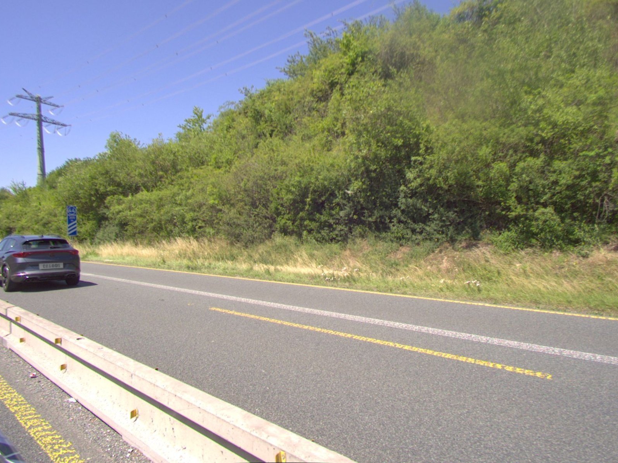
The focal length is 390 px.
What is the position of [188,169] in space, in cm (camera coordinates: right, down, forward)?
(-842, -422, 2630)

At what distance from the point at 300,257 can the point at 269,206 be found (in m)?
3.30

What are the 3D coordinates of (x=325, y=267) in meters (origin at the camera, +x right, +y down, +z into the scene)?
(0.57, 1.25, 13.84)

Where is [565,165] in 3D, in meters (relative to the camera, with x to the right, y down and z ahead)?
(6.54, -1.65, 10.28)

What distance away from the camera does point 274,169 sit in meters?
17.6

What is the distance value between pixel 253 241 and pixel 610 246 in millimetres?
12647

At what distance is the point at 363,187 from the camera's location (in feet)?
45.5

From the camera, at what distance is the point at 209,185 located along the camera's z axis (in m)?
21.3

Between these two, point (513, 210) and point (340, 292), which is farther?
point (513, 210)

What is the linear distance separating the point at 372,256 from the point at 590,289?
19.8 ft

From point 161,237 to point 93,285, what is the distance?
13685mm

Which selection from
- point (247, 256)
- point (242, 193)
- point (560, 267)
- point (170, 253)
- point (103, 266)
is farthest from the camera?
point (170, 253)

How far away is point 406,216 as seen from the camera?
13219 mm

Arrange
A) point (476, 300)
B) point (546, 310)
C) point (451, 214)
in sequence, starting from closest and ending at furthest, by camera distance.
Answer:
point (546, 310) < point (476, 300) < point (451, 214)

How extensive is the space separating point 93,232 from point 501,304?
30512 mm

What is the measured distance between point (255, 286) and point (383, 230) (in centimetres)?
548

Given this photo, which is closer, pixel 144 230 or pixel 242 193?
pixel 242 193

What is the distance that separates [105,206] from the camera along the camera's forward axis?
2796 cm

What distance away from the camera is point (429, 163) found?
1143cm

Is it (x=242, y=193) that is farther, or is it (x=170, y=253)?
(x=170, y=253)

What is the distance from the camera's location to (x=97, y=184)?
2776 cm

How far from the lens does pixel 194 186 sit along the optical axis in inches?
869

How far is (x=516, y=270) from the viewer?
33.5ft
